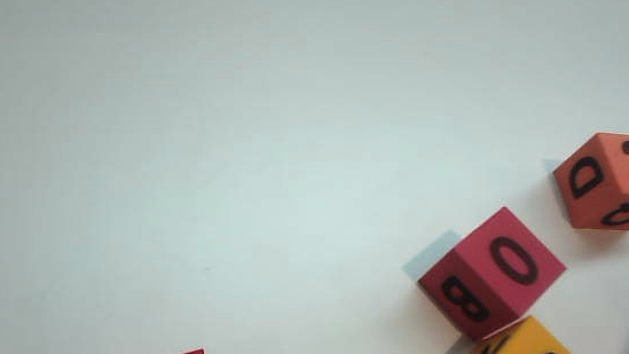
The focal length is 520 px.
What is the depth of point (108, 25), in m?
0.375
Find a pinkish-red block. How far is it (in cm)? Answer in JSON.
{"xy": [492, 276], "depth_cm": 28.8}
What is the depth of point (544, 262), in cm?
30.1
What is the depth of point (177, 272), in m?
0.300
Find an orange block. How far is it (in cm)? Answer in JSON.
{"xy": [616, 181], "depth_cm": 34.9}
